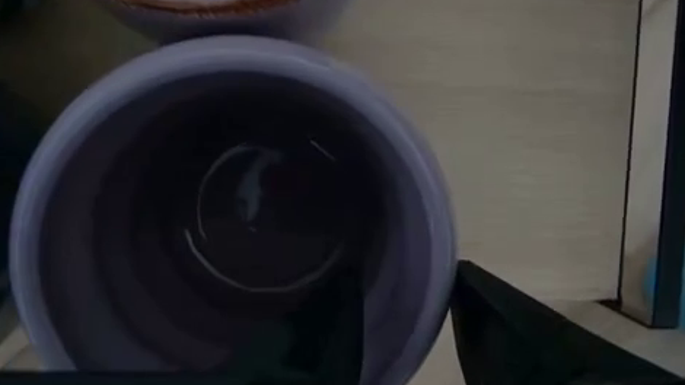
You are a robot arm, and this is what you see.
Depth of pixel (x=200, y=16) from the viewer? 9.5 centimeters
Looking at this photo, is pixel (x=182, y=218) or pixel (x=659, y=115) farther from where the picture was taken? pixel (x=659, y=115)
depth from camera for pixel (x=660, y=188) 18.7 centimeters
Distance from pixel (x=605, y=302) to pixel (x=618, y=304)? 0.6 centimeters
